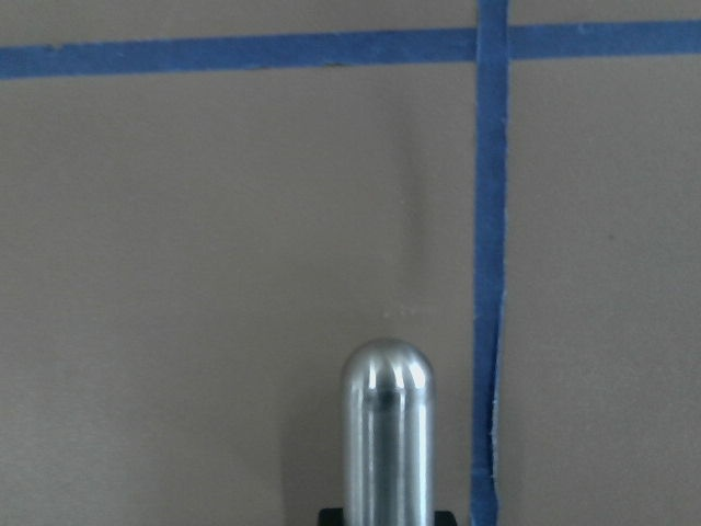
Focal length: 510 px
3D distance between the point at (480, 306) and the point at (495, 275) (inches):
0.4
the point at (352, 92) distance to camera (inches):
6.1
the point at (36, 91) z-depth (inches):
6.2
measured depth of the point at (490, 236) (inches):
6.3
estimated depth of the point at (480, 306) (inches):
6.4
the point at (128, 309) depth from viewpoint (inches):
6.6
